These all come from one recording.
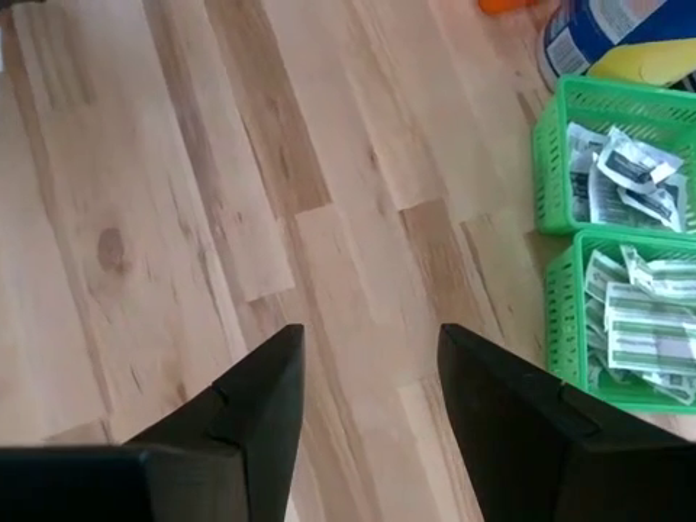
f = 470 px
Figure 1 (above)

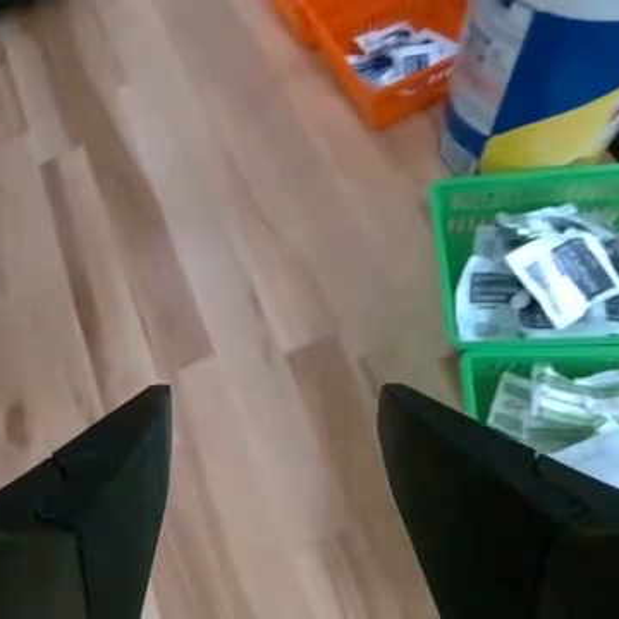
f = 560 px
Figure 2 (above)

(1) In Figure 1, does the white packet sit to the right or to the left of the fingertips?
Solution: right
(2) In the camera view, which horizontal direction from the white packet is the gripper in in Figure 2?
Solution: left
